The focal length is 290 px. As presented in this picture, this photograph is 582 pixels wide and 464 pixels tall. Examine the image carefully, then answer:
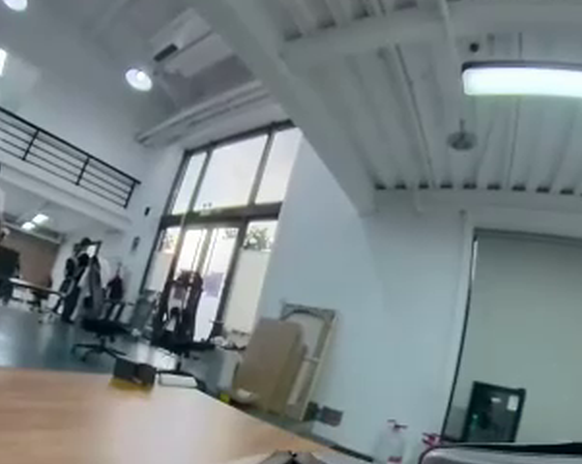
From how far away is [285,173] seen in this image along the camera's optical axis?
191.99 inches

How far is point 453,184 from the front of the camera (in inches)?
114.12

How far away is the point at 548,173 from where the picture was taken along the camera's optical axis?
2229mm

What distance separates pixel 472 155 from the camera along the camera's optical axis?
7.967 ft

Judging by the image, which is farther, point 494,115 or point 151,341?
point 151,341

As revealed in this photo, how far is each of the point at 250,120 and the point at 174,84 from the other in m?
1.821

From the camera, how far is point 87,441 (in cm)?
43.1

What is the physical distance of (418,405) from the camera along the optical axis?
227.6 cm

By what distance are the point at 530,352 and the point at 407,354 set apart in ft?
3.982

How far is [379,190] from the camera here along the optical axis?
11.097 feet

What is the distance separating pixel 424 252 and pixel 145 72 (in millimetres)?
5991

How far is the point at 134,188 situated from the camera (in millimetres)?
6537

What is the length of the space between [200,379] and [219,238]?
2645 millimetres

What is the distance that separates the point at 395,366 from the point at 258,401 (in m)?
1.467

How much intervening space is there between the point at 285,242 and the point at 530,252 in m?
2.812

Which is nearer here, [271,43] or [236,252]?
[271,43]

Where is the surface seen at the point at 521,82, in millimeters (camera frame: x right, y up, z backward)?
(1181, 858, -1312)

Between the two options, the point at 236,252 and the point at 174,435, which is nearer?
the point at 174,435

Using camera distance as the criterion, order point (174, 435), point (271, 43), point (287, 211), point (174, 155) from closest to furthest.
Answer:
point (174, 435)
point (271, 43)
point (287, 211)
point (174, 155)

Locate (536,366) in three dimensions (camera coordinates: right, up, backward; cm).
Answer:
(231.5, -110.5, -205.9)

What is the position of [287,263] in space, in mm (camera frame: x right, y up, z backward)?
(-47, -393, -3672)

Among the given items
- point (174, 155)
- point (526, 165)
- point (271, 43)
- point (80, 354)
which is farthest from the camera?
point (174, 155)

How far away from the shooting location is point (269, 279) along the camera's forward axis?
3705mm
